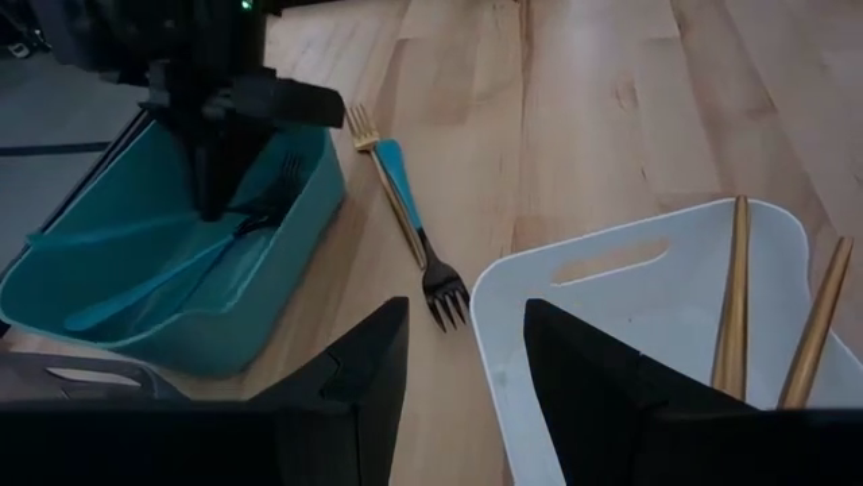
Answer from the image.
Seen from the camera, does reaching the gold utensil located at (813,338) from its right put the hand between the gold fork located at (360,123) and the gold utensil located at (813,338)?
no

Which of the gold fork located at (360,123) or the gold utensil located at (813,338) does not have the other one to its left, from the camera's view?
the gold fork

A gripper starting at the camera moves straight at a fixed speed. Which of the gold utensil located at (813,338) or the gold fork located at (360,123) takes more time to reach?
the gold fork

